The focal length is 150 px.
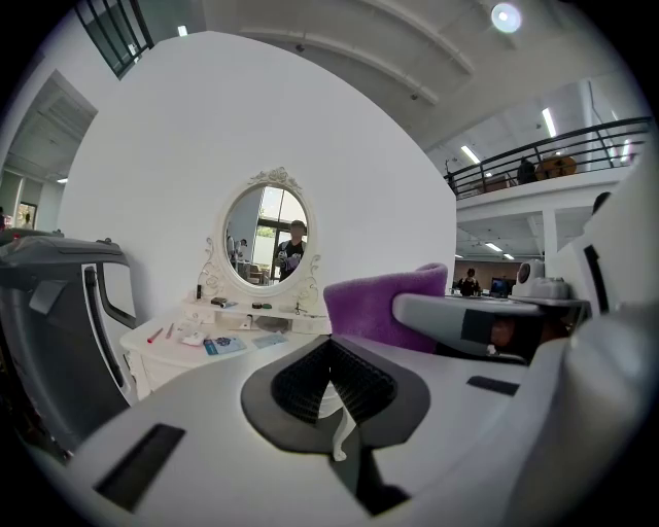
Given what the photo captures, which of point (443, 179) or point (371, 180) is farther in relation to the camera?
point (443, 179)

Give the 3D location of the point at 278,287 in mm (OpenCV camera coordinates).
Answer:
(-269, 142, 803)

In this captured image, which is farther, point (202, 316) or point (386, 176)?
point (386, 176)

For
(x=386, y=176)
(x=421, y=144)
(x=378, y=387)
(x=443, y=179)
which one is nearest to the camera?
(x=378, y=387)

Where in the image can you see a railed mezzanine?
(546, 155)

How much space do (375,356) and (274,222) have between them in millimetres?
868

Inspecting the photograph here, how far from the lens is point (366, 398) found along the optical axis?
0.067m

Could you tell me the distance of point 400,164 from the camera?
3.397ft

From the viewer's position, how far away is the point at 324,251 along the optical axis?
0.867 metres

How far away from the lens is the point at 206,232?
676mm

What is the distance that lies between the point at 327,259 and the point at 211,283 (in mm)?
642

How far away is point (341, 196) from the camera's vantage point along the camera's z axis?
88.5 cm

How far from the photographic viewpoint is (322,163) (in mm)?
844

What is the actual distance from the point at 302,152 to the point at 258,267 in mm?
712

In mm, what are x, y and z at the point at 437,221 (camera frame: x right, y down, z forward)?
(950, -347, 1182)

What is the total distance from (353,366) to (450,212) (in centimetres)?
175.2

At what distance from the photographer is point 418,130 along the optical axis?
10.036ft

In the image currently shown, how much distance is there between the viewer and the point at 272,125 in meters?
0.742
